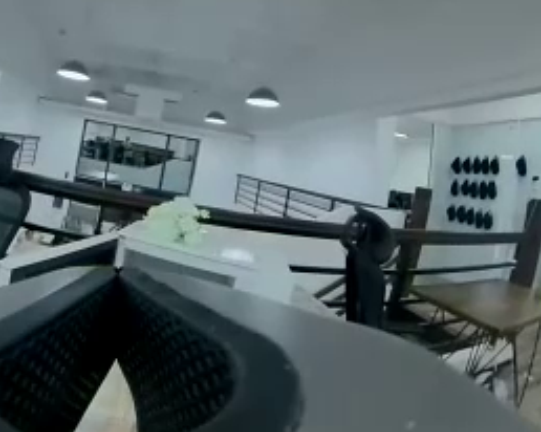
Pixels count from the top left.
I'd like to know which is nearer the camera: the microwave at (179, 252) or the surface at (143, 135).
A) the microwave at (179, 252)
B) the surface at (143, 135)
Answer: A
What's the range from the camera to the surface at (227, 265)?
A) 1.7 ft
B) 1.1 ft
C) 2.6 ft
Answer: C
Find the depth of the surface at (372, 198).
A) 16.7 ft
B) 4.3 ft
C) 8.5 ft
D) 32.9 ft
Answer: A
